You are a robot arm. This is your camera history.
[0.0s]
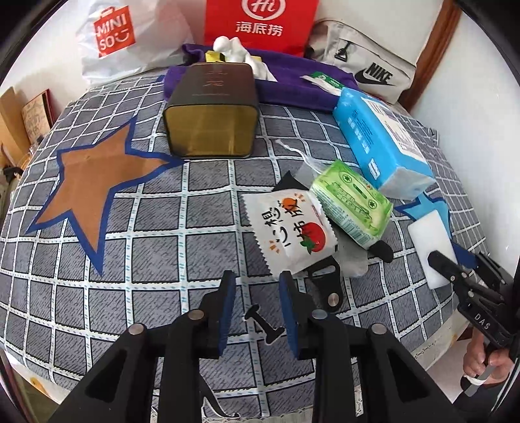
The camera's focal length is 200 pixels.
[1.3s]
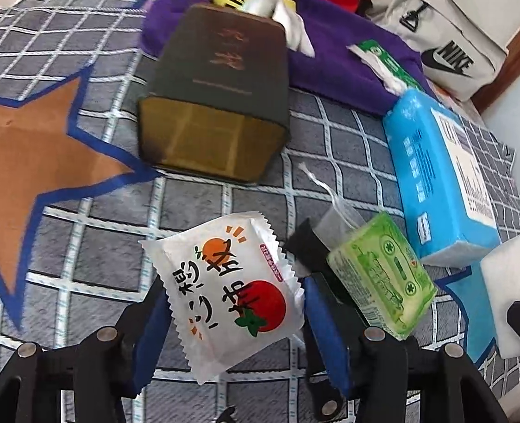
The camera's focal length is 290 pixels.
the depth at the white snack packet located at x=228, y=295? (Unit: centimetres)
The white snack packet located at x=228, y=295 sits about 11.1 cm away.
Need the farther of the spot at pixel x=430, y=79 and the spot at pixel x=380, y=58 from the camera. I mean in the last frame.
Farther: the spot at pixel x=430, y=79
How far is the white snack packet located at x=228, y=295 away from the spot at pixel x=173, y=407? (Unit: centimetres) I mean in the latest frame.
I'd say 7.3 cm.
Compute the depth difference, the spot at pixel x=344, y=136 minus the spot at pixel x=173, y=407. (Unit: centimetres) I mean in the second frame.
The spot at pixel x=344, y=136 sits 12.7 cm further back.
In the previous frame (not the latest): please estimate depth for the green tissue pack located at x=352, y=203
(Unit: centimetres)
15.4 cm.
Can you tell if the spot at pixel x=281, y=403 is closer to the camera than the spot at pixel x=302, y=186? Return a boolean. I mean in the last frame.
true
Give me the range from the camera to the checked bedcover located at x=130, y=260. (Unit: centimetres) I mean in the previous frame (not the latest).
12.7 cm.
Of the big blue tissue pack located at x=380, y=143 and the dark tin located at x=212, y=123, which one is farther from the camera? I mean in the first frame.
The big blue tissue pack, by depth.
